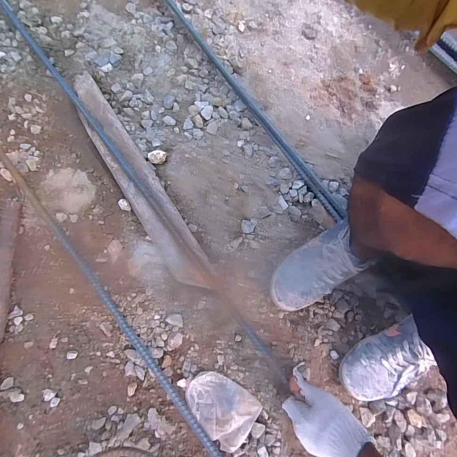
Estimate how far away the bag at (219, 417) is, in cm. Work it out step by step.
Opposite edges: (190, 380), (244, 441)
Physical size ≈ 15.2 cm
Size in the image = √((244 - 190)² + (441 - 380)²) = 81 px
Focal length ≈ 280 px
Depth = focal length · physical size / size in the image = 280 · 15.2 / 81 = 52.5 cm
